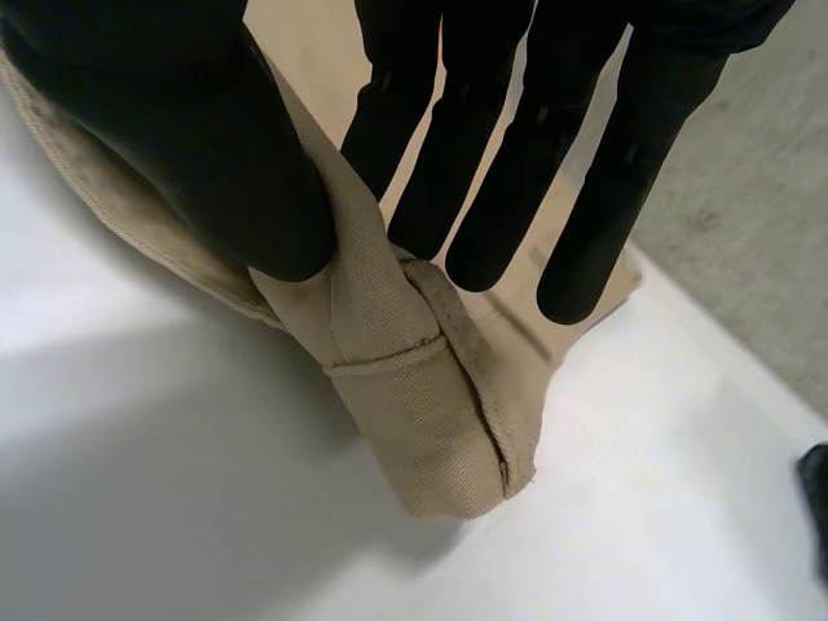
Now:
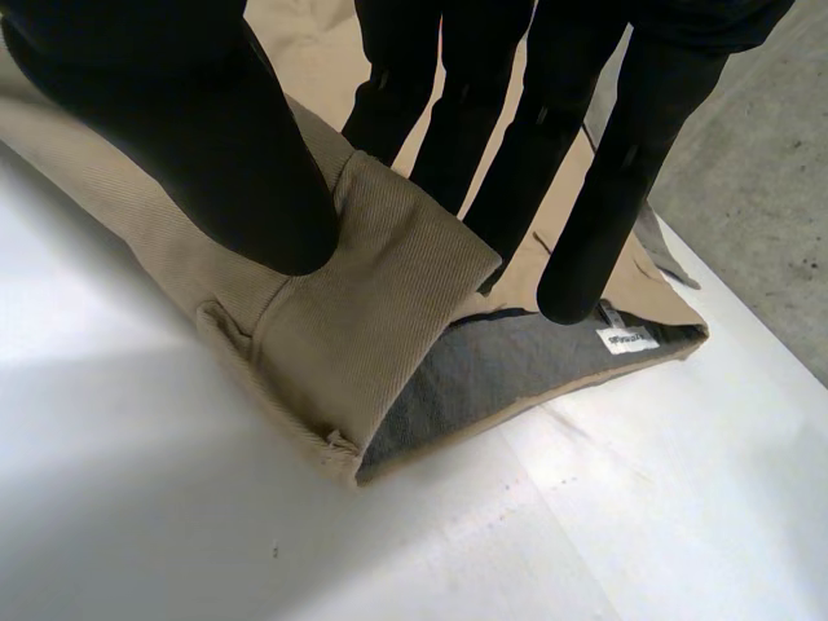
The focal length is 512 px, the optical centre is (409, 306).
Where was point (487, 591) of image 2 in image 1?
out of view
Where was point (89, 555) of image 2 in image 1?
out of view
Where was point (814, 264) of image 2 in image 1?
[710, 215]
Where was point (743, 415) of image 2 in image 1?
[667, 385]
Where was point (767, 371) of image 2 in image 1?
[682, 330]
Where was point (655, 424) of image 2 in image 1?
[583, 418]
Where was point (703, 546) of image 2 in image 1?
[648, 552]
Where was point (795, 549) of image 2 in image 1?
[733, 525]
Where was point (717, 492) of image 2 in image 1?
[654, 482]
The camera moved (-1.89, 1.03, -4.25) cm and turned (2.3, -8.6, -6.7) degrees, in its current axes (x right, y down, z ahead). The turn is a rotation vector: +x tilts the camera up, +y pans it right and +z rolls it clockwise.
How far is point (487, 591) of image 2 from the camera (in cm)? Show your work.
In image 1: out of view, so can't triangulate
Depth ≈ 16.0 cm
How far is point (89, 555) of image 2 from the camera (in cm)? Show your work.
In image 1: out of view, so can't triangulate
Depth ≈ 12.1 cm
